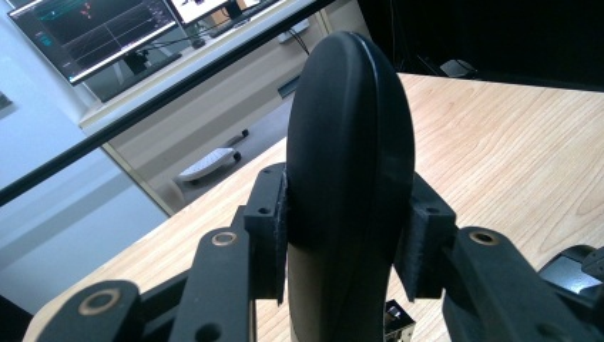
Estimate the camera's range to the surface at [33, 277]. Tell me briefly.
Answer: It's roughly 132 cm from the lens.
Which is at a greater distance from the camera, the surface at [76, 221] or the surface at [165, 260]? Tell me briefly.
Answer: That's the surface at [76, 221].
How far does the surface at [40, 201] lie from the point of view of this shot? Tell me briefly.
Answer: I'd say 124 cm.
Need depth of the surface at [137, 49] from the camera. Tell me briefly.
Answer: That's 159 cm.
